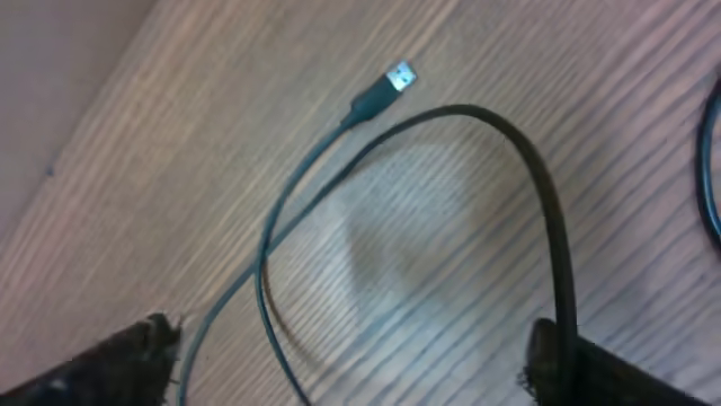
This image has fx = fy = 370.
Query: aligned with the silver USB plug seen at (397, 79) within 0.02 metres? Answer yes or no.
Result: no
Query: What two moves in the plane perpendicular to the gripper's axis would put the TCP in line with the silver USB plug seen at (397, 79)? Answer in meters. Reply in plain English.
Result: It's 0.022 metres to the right and 0.048 metres up in the gripper's frame.
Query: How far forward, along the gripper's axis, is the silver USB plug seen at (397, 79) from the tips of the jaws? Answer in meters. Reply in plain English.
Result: Looks like 0.148 metres.
